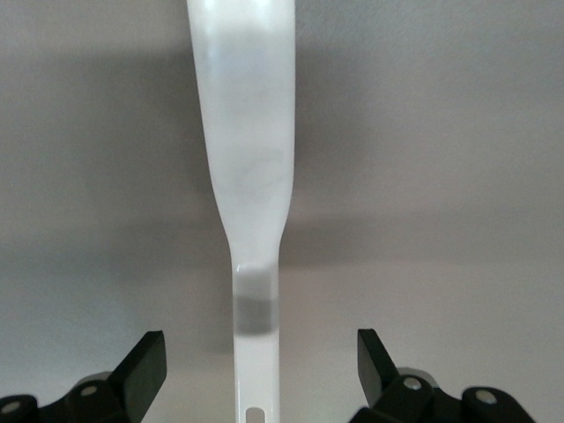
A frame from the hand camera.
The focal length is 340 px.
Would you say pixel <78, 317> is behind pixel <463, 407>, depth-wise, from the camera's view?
yes
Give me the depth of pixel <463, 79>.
179 millimeters
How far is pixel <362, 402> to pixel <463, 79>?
276 millimeters
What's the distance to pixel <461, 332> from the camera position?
266 millimeters
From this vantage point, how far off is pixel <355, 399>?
306 millimeters
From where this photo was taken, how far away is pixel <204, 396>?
305 millimeters
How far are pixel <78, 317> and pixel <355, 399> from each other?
244 millimeters
